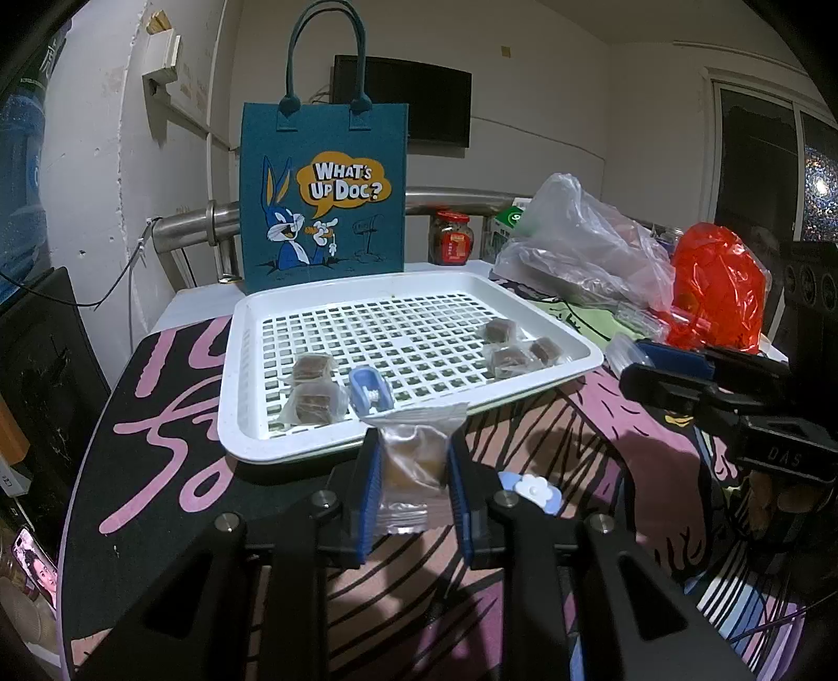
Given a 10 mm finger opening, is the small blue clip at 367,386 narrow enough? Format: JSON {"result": false}
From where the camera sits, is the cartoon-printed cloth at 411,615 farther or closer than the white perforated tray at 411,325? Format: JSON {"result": "closer"}
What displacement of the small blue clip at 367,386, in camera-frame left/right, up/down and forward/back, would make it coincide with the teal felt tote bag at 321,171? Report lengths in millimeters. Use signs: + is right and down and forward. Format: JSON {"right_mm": -108, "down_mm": -297, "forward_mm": 193}
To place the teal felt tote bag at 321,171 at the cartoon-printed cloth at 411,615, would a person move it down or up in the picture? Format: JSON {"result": "down"}
